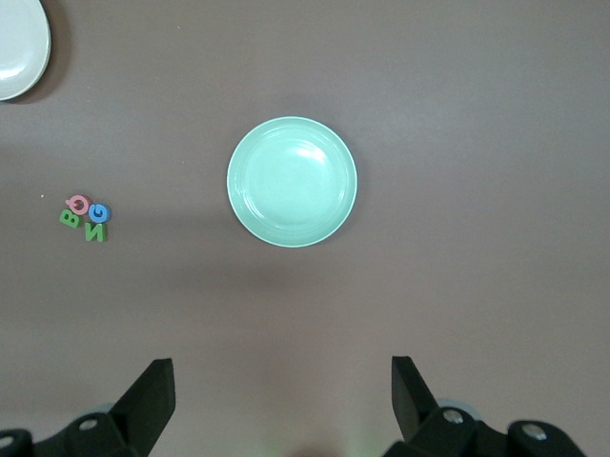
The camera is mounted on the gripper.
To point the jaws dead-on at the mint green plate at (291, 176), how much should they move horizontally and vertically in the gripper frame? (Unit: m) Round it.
left by 0.01 m / up by 0.09 m
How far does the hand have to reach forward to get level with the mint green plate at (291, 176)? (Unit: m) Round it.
0.43 m
